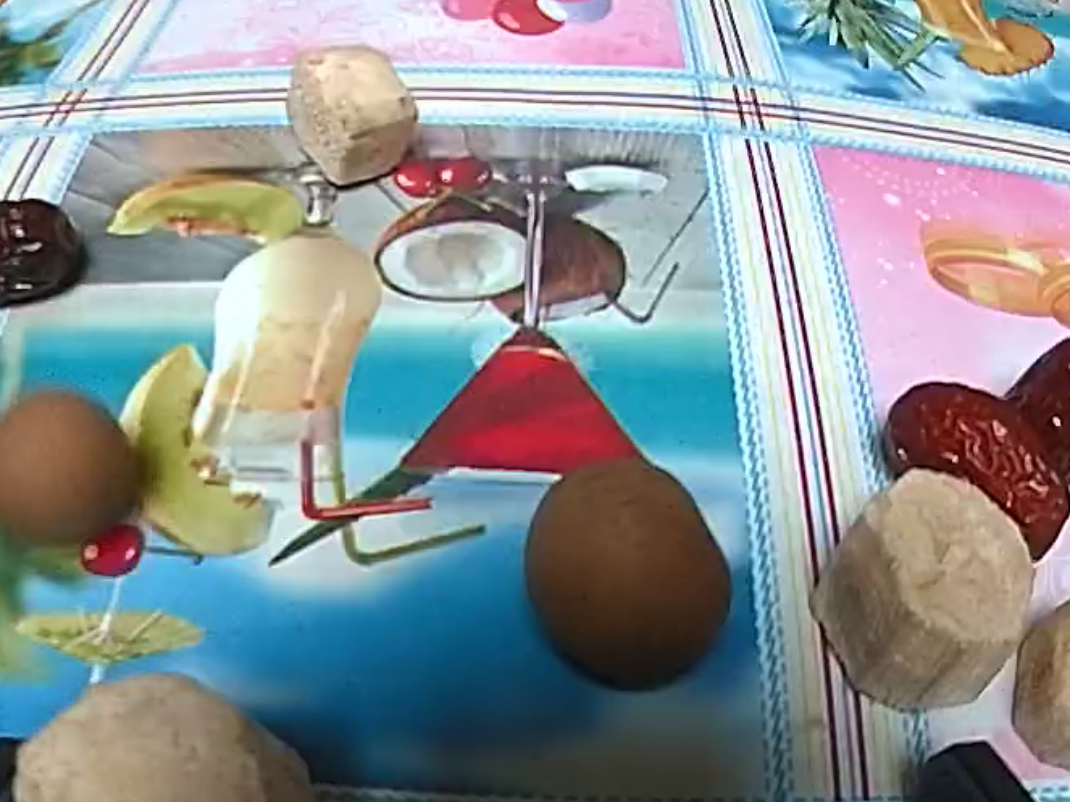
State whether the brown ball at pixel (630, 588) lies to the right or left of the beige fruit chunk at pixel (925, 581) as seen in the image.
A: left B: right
A
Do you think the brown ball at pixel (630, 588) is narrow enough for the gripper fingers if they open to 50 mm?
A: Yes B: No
A
